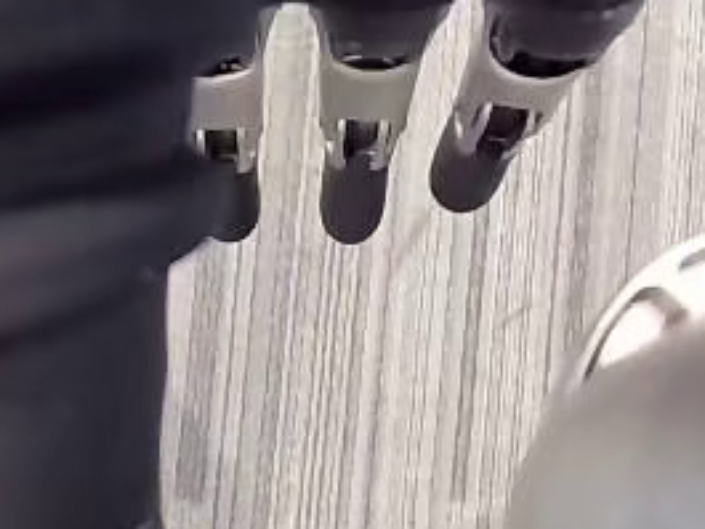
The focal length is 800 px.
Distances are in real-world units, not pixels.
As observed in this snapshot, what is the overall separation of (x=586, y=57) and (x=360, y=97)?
0.038 meters

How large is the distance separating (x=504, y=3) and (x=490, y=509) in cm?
50.3

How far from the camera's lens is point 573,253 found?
0.609 m

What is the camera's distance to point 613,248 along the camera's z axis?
60.2cm

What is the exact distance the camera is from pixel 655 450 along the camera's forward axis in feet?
0.332

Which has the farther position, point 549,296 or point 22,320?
point 549,296

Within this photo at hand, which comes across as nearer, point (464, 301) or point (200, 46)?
point (200, 46)

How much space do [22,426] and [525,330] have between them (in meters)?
0.568

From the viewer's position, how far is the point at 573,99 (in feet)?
2.117

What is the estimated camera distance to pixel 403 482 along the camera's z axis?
58.5cm

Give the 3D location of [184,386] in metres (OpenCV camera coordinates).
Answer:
(-0.138, 0.100, 0.654)

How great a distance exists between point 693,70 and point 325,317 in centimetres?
30.1

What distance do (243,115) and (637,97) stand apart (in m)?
0.541

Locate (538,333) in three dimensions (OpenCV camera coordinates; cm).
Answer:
(13.0, 5.1, 59.5)

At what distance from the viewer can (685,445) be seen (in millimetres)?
97

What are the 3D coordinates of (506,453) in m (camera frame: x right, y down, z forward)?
(0.109, 0.133, 0.574)

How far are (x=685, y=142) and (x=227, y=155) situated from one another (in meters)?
0.532

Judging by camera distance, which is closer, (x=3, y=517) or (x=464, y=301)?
(x=3, y=517)

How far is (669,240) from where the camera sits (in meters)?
0.596

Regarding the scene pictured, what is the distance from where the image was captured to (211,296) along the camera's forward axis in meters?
0.673

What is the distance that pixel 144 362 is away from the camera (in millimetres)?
57
